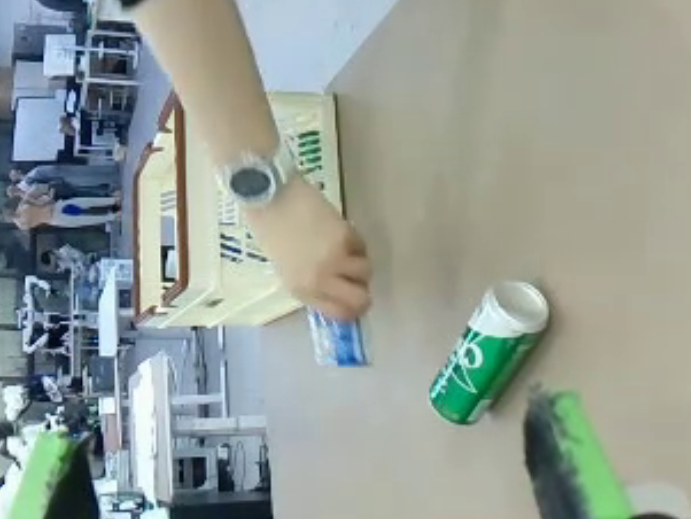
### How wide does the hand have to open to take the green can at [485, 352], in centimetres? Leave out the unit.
5.1

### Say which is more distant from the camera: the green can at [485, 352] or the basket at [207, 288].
basket

